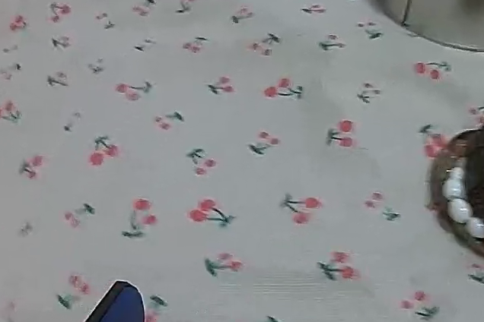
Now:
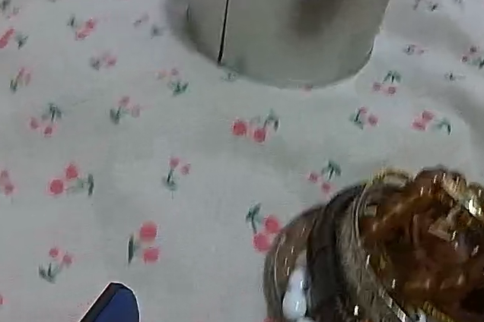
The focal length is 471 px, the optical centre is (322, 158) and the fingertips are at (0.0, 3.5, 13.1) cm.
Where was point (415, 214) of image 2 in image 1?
out of view
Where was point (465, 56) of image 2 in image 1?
out of view
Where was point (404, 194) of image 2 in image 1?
out of view
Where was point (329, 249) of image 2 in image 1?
out of view
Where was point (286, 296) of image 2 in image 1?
[446, 183]
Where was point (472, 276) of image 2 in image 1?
out of view
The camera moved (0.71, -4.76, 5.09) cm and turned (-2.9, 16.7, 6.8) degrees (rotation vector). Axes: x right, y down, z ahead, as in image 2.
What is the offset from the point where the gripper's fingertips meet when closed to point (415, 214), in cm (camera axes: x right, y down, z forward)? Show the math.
In image 1: out of view, so can't triangulate
Depth ~ 16.7 cm
Right of the camera = (x - centre x) * depth / focal length = (415 - 322) * 16.7 / 471 = 3.3 cm
Down from the camera = (y - centre y) * depth / focal length = (214 - 158) * 16.7 / 471 = 2.0 cm
Offset = (right, down, depth) - fingertips = (3.3, 2.0, 16.7) - (0.0, 3.5, 13.1) = (3.3, -1.5, 3.6) cm
Between the fingers? no
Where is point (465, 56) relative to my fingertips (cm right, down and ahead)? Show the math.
In image 1: out of view, so can't triangulate
Depth ~ 24.3 cm
Right of the camera ~ 7.7 cm
Down from the camera ~ -5.6 cm
Offset = (right, down, depth) - fingertips = (7.7, -5.6, 24.3) - (0.0, 3.5, 13.1) = (7.7, -9.1, 11.2) cm
Between the fingers? no
